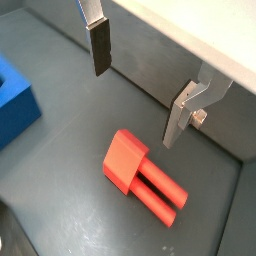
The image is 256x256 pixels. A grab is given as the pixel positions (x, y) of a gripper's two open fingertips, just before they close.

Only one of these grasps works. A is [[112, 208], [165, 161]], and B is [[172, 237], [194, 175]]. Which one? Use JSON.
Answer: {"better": "A", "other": "off_balance"}

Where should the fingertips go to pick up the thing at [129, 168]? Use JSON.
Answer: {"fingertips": [[123, 209], [152, 139]]}

